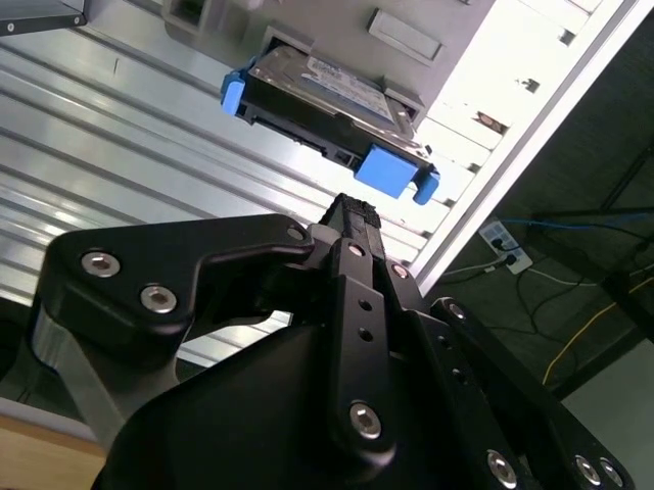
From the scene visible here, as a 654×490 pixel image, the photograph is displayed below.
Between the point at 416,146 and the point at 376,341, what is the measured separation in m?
0.152

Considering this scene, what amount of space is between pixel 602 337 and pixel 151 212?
1731 mm

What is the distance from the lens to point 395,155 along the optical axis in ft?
0.659

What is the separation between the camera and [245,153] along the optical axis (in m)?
0.369

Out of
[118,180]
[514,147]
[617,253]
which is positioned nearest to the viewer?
[514,147]

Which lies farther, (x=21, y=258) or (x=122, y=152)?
(x=21, y=258)

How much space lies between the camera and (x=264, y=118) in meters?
0.197

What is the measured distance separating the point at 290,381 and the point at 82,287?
4.0 cm

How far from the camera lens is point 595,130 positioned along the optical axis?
113.0 centimetres

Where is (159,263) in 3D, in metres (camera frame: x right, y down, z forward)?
(-0.033, 0.004, 0.081)

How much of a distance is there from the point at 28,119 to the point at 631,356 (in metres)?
1.900

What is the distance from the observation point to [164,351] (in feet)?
0.235

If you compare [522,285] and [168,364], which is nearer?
[168,364]

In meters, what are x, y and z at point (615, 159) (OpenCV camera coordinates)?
(0.848, -0.241, 1.169)

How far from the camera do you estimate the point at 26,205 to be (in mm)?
407

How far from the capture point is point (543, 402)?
9.7 cm

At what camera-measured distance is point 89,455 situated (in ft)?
2.928

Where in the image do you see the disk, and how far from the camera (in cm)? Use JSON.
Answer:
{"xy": [322, 98], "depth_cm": 20.4}
